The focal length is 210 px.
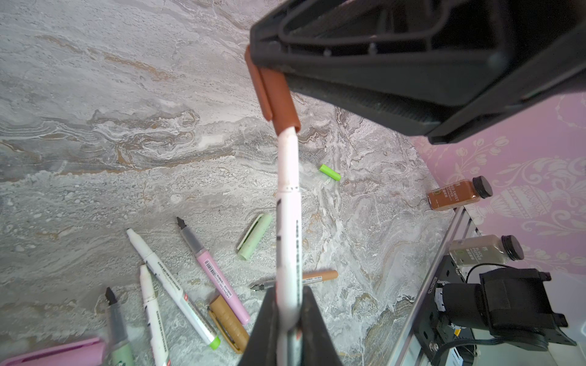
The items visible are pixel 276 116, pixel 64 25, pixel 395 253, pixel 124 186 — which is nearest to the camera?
pixel 276 116

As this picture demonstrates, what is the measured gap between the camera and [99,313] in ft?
0.541

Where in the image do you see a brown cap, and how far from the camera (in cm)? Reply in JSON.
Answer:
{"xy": [278, 98], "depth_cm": 8.3}

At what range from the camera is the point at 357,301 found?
29.2 centimetres

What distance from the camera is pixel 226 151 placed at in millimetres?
272

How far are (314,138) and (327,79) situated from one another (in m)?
0.291

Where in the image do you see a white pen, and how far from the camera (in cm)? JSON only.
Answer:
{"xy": [287, 228], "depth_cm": 7.9}

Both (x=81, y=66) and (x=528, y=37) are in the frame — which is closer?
(x=528, y=37)

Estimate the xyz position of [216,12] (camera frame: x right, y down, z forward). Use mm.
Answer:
(-128, -266, 352)

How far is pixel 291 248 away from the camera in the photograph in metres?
0.078

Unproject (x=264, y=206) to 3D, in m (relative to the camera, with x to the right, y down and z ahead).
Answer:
(-0.034, 0.034, 0.271)

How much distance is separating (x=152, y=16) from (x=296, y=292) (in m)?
0.379

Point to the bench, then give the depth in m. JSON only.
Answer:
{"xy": [95, 127], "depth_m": 0.207}

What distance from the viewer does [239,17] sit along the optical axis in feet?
1.237

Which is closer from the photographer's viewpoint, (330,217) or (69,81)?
(69,81)

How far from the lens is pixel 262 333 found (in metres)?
0.067

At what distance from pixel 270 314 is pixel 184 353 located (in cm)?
17.0

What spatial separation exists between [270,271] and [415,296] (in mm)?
277

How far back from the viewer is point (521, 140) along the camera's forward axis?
46.0 centimetres

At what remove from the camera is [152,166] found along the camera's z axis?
0.724 ft
